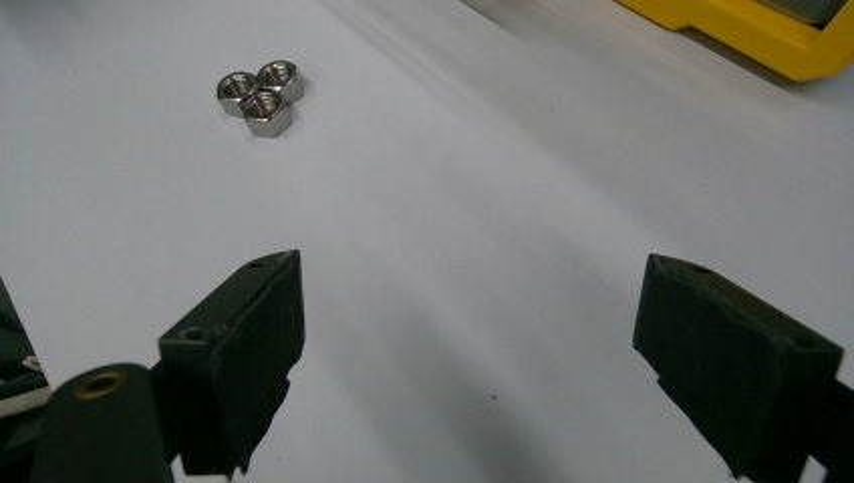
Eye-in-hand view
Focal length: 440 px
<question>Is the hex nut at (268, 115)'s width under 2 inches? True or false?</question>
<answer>true</answer>
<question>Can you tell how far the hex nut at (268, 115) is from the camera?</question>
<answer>roughly 9 inches</answer>
